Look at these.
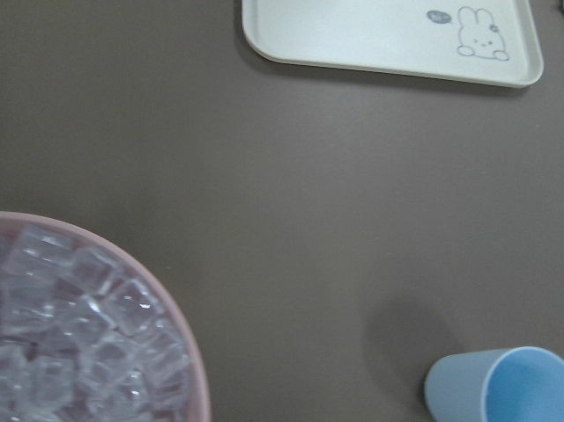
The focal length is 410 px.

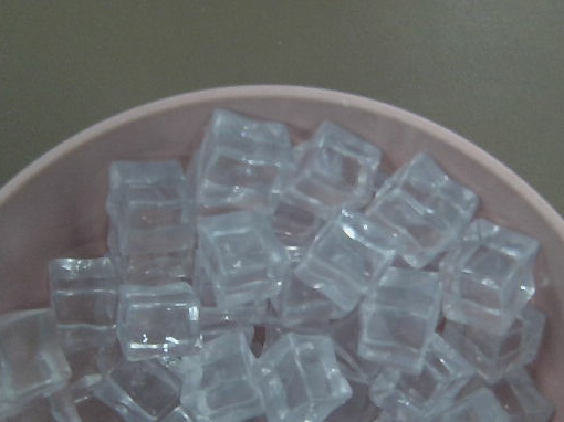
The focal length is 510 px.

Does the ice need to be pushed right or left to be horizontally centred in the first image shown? Right.
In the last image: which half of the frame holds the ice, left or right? Right.
